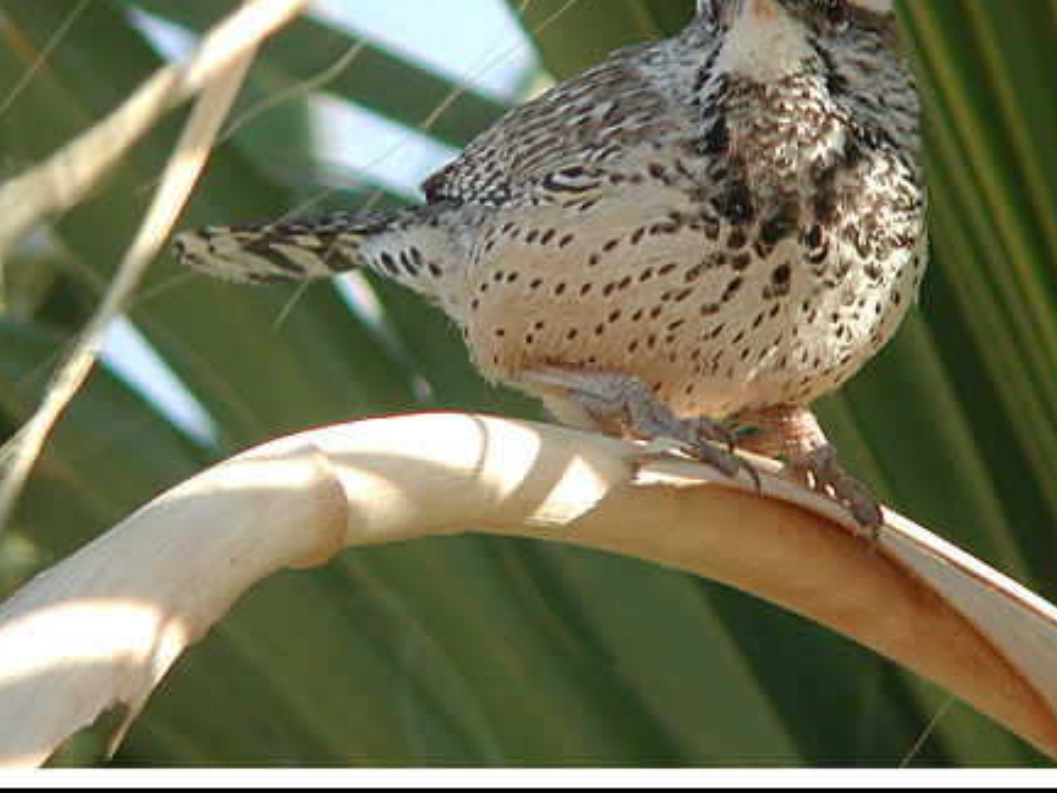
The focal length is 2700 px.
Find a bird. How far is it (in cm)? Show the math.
Position in the image: (674, 219)
Edges: (182, 263), (916, 130)
Size in pixels = sqrt((916 - 182)^2 + (263 - 130)^2) = 746 px
Physical size ≈ 13.4 cm
Distance from the camera = focal length * physical size / size in pixels = 2700 * 13.4 / 746 = 48.5 cm
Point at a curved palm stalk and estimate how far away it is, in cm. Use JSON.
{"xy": [519, 493], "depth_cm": 37.4}
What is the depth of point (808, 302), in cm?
47.6
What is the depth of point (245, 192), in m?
0.520
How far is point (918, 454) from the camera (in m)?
0.498
